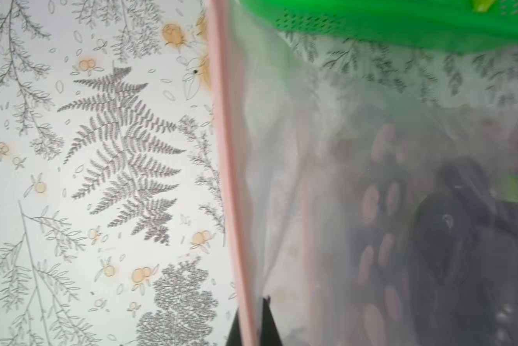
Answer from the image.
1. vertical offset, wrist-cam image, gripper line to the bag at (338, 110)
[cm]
up: 1.1
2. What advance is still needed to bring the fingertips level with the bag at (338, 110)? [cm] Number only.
21.4
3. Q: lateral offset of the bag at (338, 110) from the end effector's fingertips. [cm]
right: 9.2
